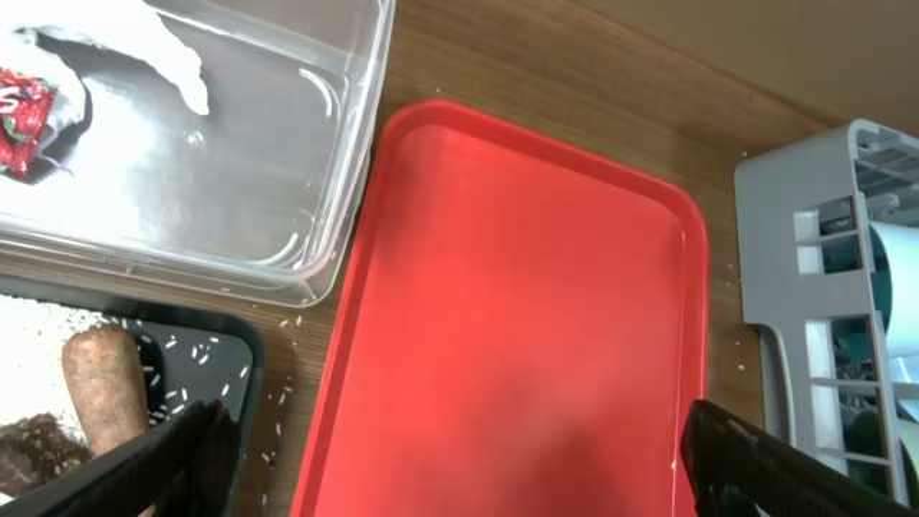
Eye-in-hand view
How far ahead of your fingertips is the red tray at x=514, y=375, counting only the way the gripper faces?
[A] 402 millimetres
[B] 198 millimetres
B
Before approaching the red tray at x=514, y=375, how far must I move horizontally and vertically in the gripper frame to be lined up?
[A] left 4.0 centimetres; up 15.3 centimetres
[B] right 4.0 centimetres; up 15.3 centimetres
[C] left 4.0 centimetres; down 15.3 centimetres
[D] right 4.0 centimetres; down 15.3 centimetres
D
